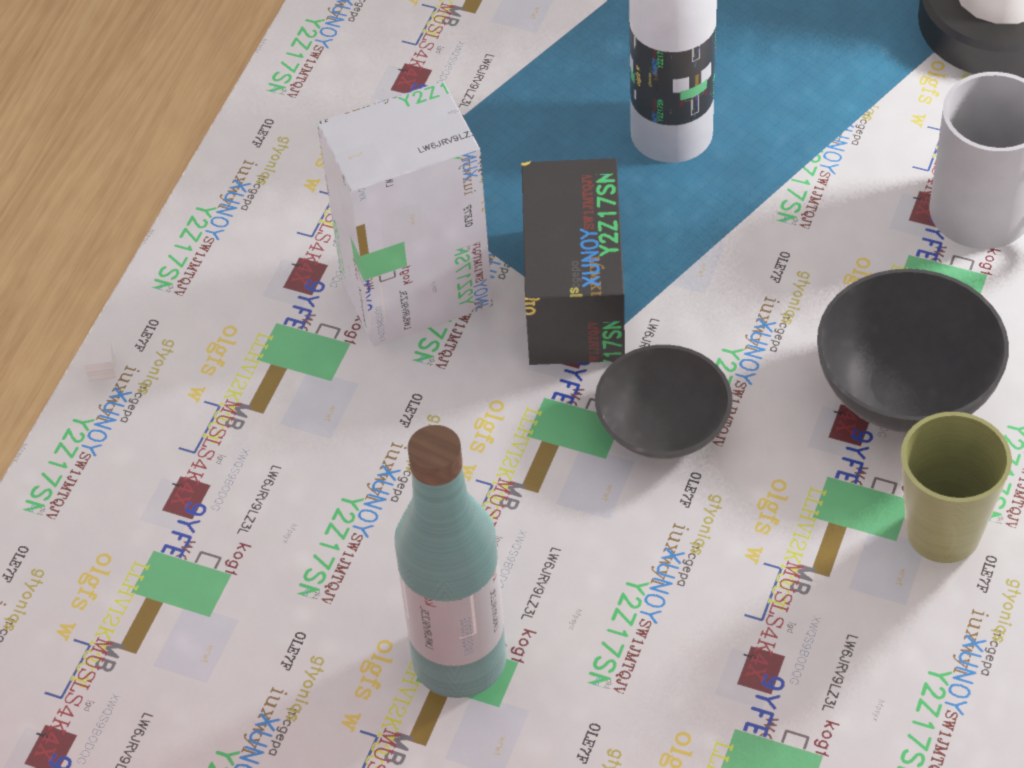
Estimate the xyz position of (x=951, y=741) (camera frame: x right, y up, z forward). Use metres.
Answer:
(0.269, -0.219, 1.558)

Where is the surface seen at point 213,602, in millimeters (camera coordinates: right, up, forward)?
(-192, -141, 1641)

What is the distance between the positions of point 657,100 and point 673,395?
22.3 cm

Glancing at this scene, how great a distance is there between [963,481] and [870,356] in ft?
0.43

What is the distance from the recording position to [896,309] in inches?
68.11

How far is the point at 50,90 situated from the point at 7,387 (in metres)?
0.44

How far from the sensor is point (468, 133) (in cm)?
165.0

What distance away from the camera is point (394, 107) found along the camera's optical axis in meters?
1.67

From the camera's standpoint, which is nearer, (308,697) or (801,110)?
(308,697)

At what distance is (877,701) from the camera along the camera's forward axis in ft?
5.17

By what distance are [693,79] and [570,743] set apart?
0.49 meters

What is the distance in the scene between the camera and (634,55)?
5.843ft

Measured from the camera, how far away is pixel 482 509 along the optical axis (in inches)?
58.67

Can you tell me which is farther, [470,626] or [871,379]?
[871,379]

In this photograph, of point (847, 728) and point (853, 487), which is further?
point (853, 487)

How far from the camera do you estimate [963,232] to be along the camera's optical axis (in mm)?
1778

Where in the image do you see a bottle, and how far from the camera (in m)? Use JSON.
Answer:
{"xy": [449, 573], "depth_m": 1.477}

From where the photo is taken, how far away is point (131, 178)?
2920mm
